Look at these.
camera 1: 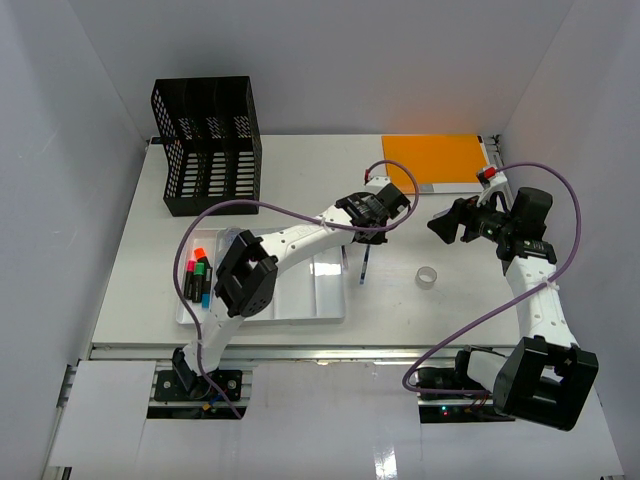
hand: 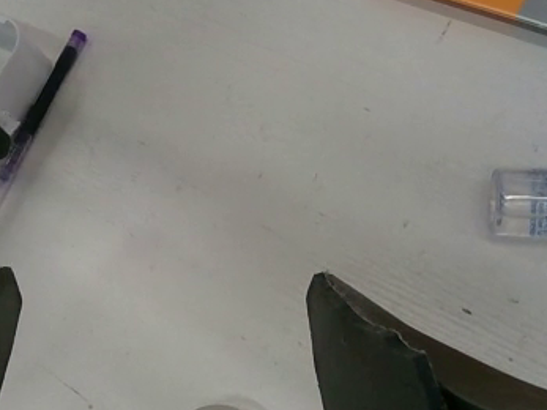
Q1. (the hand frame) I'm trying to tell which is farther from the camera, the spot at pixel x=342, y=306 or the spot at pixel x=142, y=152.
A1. spot at pixel x=142, y=152

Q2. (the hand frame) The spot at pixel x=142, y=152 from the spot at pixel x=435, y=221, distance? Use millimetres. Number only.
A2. 171

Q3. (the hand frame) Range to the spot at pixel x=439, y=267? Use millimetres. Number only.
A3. 320

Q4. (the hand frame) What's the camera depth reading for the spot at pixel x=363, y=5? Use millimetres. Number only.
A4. 372

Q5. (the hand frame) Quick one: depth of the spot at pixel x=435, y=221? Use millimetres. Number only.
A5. 327

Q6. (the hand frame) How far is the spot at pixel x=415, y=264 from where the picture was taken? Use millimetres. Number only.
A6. 322

